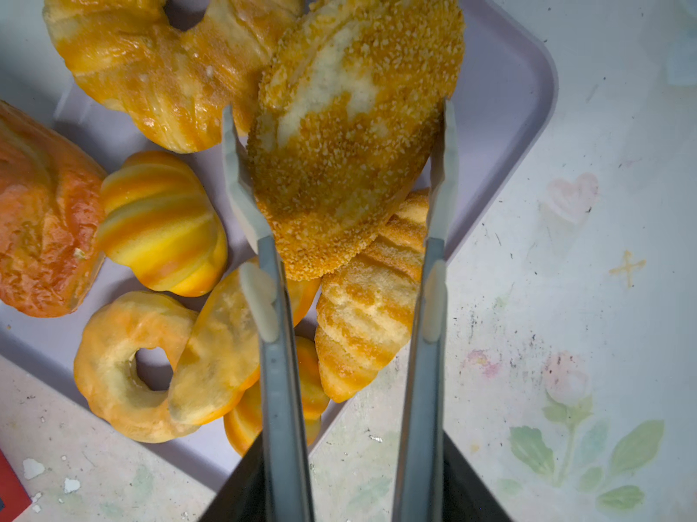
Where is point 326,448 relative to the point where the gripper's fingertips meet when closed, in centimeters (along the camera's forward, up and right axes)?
(14.7, -9.2, -1.7)

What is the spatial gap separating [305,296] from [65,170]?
0.17 m

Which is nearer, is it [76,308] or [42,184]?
[42,184]

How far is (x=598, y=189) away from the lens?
0.21 meters

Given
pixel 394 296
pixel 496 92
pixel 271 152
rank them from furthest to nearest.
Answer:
pixel 496 92, pixel 394 296, pixel 271 152

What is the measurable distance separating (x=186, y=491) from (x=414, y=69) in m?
0.33

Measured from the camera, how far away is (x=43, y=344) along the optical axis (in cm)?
23.0

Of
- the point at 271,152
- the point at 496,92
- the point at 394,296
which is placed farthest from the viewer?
the point at 496,92

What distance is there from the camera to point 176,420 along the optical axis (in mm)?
170

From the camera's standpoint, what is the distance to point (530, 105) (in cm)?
20.5

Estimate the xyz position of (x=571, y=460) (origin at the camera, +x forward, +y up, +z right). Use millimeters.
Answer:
(238, -155, 185)

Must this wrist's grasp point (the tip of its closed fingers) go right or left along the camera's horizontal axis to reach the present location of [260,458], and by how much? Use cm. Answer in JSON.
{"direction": "left", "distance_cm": 2.1}

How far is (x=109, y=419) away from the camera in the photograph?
0.21 meters

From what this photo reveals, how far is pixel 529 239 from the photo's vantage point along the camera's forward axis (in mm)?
218

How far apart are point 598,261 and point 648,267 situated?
0.123 feet

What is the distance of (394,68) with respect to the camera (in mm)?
117

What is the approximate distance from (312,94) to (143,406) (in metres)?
0.23

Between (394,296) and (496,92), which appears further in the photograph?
(496,92)

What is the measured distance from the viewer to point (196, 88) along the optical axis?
0.563 feet

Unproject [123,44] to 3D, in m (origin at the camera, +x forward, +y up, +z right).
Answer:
(0.165, 0.110, -0.122)

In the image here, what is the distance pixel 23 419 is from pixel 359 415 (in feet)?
0.93

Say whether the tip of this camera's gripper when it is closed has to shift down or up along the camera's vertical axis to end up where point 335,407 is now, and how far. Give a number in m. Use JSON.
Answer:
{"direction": "down", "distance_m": 0.057}

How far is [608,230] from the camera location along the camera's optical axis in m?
0.22

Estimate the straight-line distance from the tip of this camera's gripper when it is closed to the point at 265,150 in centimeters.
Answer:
10.6

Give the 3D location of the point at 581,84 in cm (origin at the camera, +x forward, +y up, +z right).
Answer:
(20.5, 11.2, 15.8)

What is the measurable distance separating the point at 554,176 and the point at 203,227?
0.799 ft
